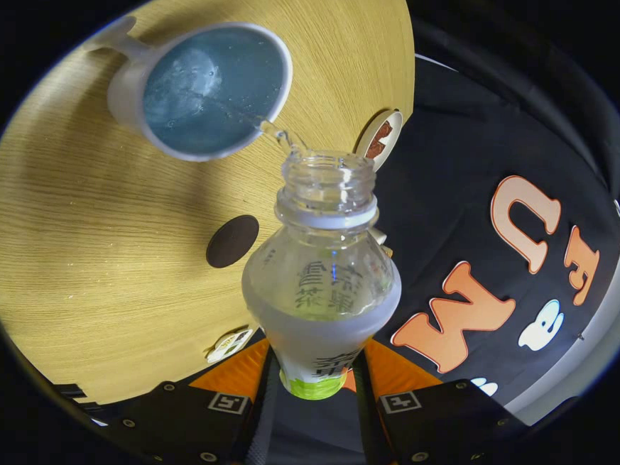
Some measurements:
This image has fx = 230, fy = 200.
From the lens, pixel 451,334 is about 22.4in away.
Of pixel 327,329 and pixel 464,184, the camera is closer to pixel 327,329.
The estimated depth of pixel 243,387 from the camera is 3.1in.
The camera sees pixel 464,165 at a depth of 25.3in.
Between pixel 464,184 and pixel 433,143, the distance is 8.0in.
